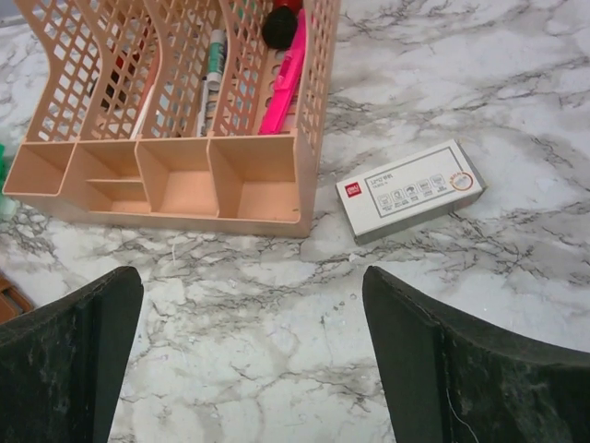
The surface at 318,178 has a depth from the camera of 42.0 centimeters.
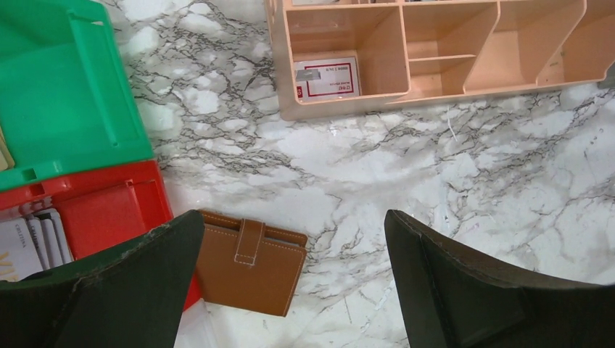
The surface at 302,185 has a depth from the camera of 30.0 centimeters.
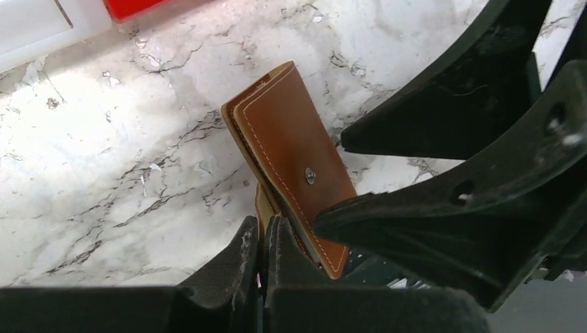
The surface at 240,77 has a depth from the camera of 21.2 centimeters.
